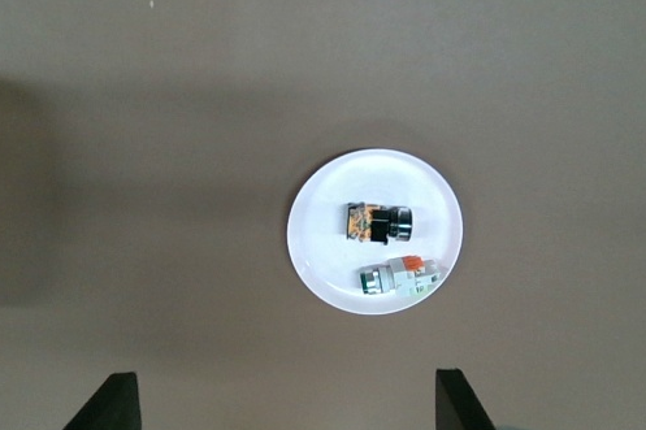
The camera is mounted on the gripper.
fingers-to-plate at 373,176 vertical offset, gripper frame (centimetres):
up 3.9
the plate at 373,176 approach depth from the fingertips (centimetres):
36.7
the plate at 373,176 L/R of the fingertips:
right
